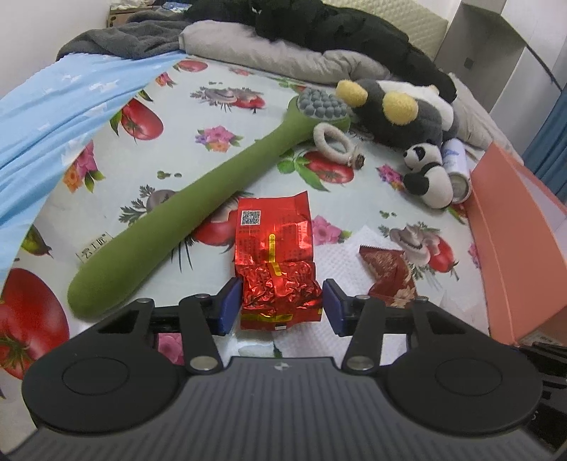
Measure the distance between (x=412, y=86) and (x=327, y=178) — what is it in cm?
27.8

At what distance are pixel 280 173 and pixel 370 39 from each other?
0.497m

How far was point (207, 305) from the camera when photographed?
0.343 ft

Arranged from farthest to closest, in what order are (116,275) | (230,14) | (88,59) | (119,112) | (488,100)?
(488,100)
(230,14)
(88,59)
(119,112)
(116,275)

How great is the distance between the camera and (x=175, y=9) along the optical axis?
1058mm

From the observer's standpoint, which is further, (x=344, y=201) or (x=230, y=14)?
(x=230, y=14)

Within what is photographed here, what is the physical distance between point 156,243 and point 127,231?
0.078 feet

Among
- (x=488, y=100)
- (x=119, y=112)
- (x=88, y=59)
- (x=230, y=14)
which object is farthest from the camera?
(x=488, y=100)

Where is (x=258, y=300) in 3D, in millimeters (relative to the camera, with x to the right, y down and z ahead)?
(-14, 46, 152)

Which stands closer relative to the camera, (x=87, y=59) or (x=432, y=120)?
(x=432, y=120)

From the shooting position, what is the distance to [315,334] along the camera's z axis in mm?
181

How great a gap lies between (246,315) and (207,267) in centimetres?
6.3

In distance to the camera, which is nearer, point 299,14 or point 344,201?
point 344,201

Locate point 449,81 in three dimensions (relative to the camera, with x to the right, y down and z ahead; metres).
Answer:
(0.433, -0.366, 0.516)

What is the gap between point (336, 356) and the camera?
0.570 ft

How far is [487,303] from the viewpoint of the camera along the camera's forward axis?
24.7cm

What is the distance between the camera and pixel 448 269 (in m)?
0.270

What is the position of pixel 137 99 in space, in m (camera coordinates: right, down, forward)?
(-0.188, -0.159, 0.279)

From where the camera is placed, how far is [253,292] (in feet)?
0.509

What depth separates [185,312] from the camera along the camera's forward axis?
0.087 metres

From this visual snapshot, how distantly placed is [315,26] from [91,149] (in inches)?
24.53

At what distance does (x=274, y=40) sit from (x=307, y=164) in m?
0.467

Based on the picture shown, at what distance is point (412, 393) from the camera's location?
0.147ft
